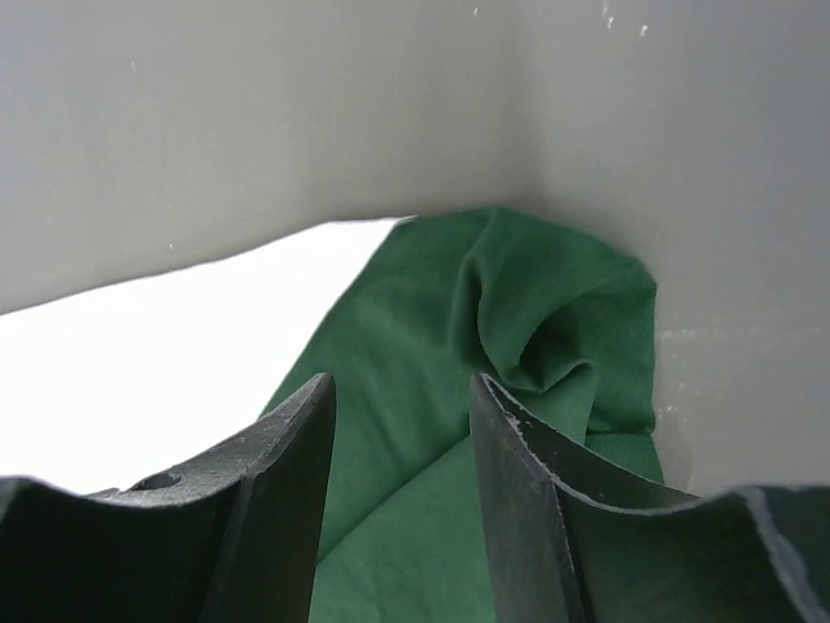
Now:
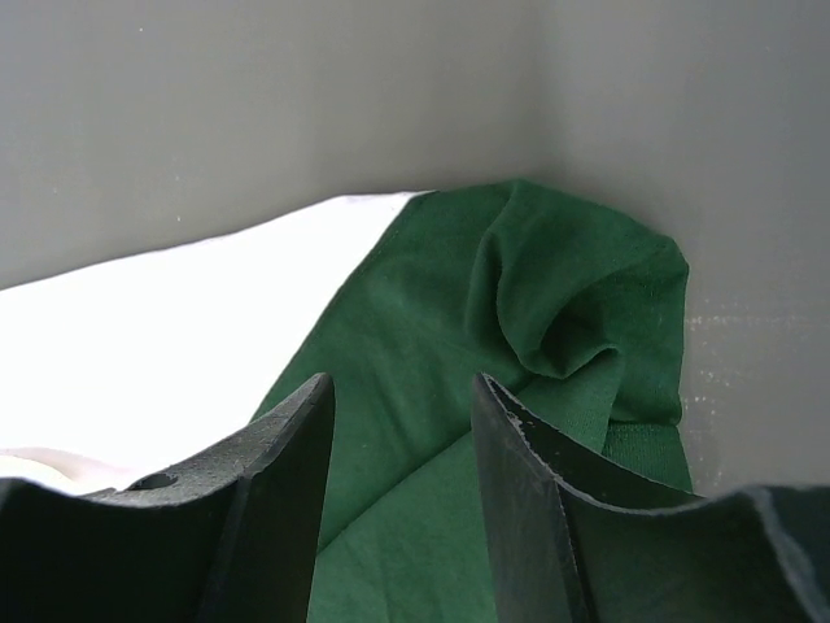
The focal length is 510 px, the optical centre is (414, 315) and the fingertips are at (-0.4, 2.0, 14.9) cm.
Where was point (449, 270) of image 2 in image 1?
[432, 291]
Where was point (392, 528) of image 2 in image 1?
[383, 542]
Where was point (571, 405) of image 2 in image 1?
[551, 417]
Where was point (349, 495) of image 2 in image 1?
[341, 510]
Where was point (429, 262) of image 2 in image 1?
[413, 285]
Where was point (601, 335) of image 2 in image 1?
[576, 350]
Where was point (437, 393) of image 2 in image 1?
[424, 410]
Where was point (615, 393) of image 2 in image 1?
[591, 405]
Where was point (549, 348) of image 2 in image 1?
[527, 364]
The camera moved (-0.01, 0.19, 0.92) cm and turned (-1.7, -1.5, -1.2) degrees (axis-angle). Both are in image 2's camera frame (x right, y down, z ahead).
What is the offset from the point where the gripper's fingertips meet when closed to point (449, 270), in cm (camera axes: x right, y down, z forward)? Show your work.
Match in image 1: (432, 291)
Lens distortion: small
Corrected for the turn = (432, 291) rotated by (1.7, 1.5, 1.2) degrees = (446, 276)
Disparity in y = 276 - 270 = 6 px, too small to triangulate
Depth by eye ≈ 19.9 cm
Right of the camera = (x - centre x) × depth / focal length = (449 - 414) × 19.9 / 510 = 1.4 cm
Down from the camera = (y - centre y) × depth / focal length = (270 - 315) × 19.9 / 510 = -1.8 cm
From the fingertips = (right, down, depth) - fingertips = (1.4, -1.8, 19.9) - (-0.4, 2.0, 14.9) = (1.8, -3.8, 5.0) cm
Would the fingertips close on that exact spot? no
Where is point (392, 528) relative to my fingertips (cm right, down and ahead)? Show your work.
Match in image 1: (383, 542)
Lens distortion: small
Corrected for the turn = (383, 542) rotated by (1.7, 1.5, 1.2) degrees = (392, 523)
Disparity in y = 523 - 528 = -5 px, too small to triangulate
Depth by eye ≈ 20.6 cm
Right of the camera = (x - centre x) × depth / focal length = (392 - 414) × 20.6 / 510 = -0.9 cm
Down from the camera = (y - centre y) × depth / focal length = (528 - 315) × 20.6 / 510 = 8.6 cm
From the fingertips = (right, down, depth) - fingertips = (-0.9, 8.6, 20.6) - (-0.4, 2.0, 14.9) = (-0.5, 6.6, 5.7) cm
Would the fingertips close on that exact spot? no
